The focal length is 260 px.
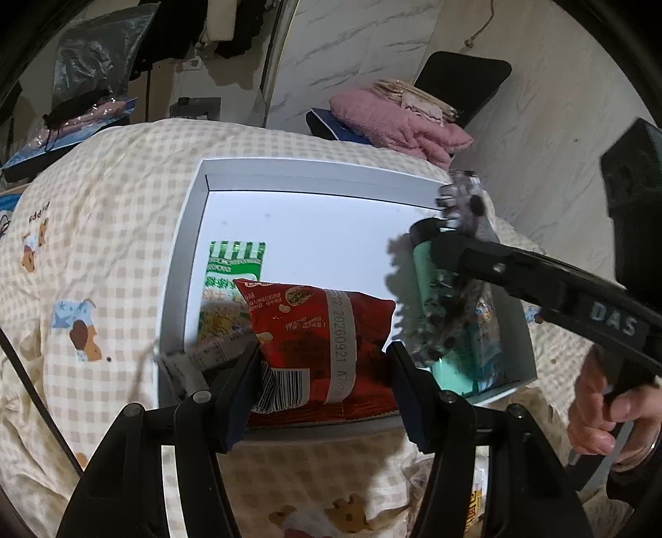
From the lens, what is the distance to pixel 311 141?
0.26 meters

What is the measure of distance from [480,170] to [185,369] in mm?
955

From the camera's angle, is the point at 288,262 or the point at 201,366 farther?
the point at 288,262

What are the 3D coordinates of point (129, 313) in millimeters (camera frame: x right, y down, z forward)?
(-134, 22, 136)

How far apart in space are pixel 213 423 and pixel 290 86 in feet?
4.19

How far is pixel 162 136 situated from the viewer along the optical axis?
19.6 centimetres

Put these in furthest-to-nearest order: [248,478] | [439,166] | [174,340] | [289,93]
[289,93] > [439,166] > [174,340] > [248,478]

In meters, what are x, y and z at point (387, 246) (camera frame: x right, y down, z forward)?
(0.053, -0.031, 0.209)

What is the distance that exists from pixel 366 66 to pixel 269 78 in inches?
18.47

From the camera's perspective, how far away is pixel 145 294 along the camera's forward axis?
0.477 feet

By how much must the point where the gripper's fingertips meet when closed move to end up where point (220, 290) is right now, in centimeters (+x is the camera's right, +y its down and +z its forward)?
(-6.9, -3.0, 2.8)

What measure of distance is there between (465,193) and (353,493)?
0.19 metres

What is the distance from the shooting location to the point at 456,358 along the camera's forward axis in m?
0.16

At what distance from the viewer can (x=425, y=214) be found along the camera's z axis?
23.8 centimetres

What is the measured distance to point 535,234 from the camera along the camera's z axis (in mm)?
529

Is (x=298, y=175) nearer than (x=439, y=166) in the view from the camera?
Yes

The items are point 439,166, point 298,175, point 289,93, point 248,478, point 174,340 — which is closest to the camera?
point 248,478

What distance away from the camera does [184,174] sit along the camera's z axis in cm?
19.0

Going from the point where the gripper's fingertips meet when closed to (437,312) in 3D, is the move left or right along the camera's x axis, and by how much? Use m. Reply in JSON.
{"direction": "right", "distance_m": 0.065}

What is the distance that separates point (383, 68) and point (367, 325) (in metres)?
1.35

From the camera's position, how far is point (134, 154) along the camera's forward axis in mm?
178

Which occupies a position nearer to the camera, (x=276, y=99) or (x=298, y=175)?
(x=298, y=175)

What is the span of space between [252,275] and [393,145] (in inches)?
22.10

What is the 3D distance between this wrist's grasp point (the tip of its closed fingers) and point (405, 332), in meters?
0.07

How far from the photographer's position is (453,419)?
62mm

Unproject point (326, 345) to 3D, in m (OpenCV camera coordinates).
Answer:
(0.001, 0.024, 0.094)

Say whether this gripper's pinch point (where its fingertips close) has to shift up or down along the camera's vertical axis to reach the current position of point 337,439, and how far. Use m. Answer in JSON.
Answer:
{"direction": "down", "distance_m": 0.043}
